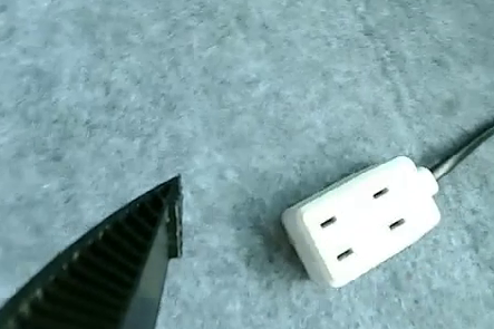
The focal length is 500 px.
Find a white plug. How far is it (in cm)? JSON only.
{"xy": [347, 230], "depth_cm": 17.2}
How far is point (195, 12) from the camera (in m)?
0.203
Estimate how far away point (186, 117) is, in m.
0.194
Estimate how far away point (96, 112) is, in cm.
19.0
